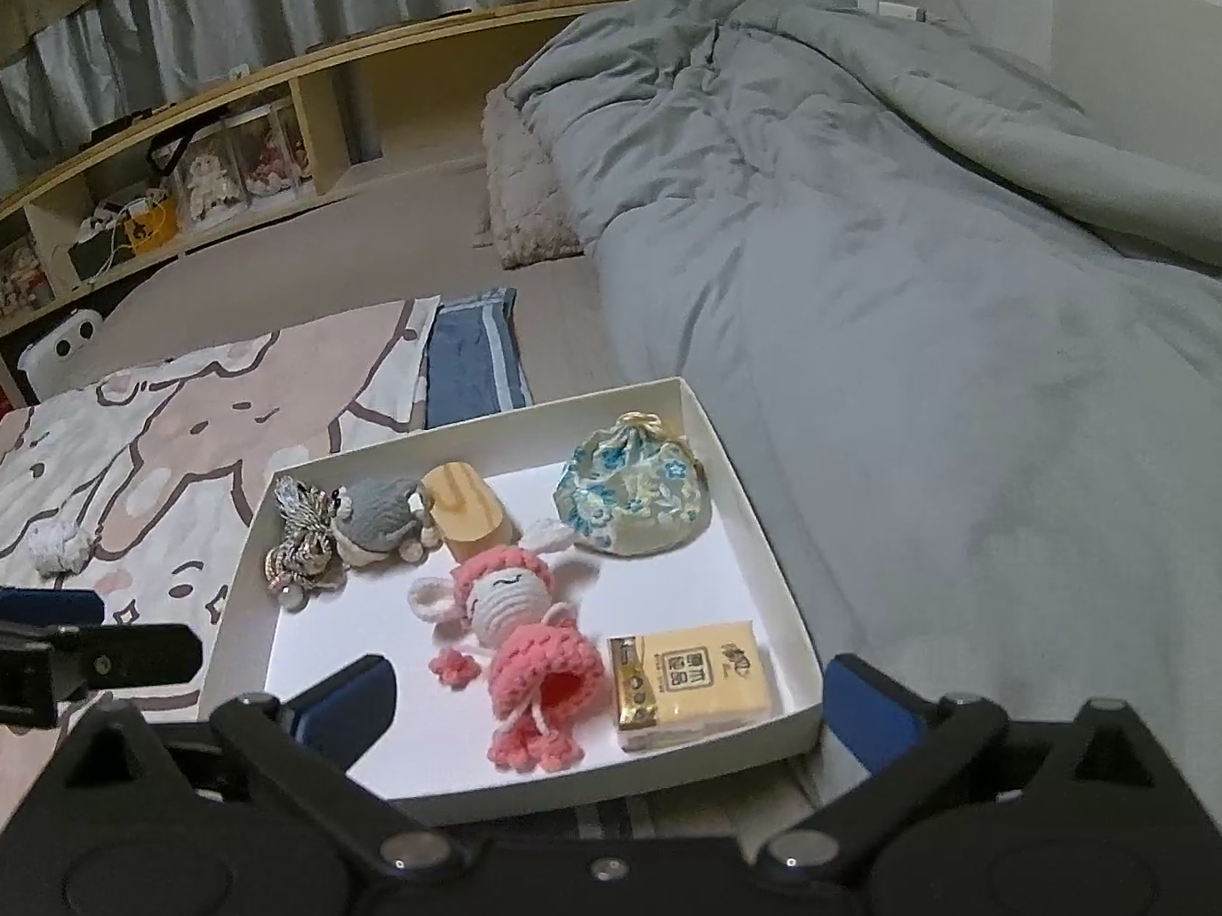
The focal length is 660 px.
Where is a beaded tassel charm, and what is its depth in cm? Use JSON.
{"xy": [299, 543], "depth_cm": 40.8}
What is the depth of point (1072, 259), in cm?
34.9
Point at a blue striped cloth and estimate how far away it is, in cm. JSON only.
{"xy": [473, 370], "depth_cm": 59.3}
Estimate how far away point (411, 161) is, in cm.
116.6
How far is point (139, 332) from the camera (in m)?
0.830
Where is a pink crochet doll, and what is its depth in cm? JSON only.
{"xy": [521, 643], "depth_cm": 30.9}
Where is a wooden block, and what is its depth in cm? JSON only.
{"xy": [468, 516], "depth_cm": 41.6}
